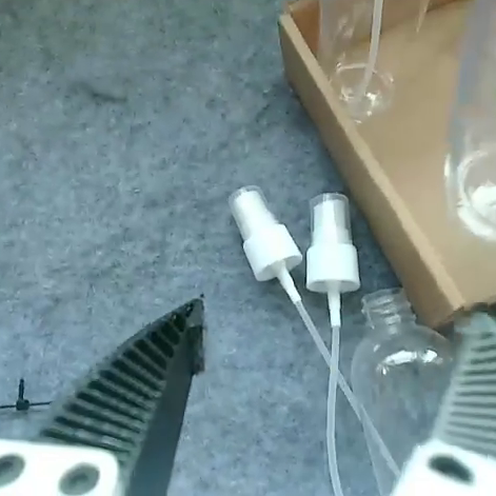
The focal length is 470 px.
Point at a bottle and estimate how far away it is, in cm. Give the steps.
Pixel: (401, 363)
Edges: (387, 448), (411, 308)
Size in pixels = √((411 − 387)² + (448 − 308)²) = 142 px
True size ≈ 5.9 cm
Depth = focal length × true size / size in pixels = 470 × 5.9 / 142 = 19.5 cm
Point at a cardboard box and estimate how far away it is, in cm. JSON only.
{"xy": [390, 158], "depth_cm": 23.3}
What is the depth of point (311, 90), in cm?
22.0
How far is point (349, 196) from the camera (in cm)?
23.1
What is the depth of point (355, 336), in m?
0.211
